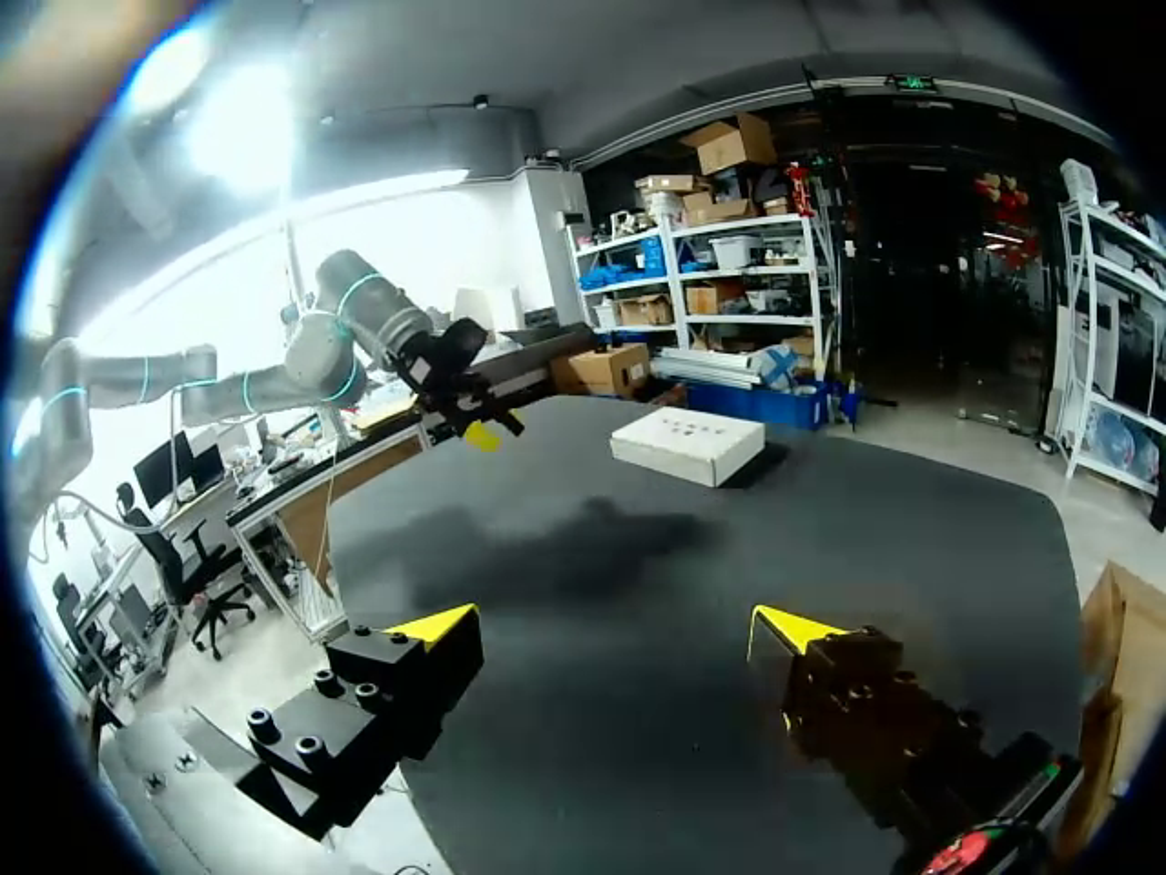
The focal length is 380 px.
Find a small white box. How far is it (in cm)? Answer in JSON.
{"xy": [687, 443], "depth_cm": 55.1}
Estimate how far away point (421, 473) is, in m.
0.770
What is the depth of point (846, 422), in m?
2.285
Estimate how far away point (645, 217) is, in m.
2.833
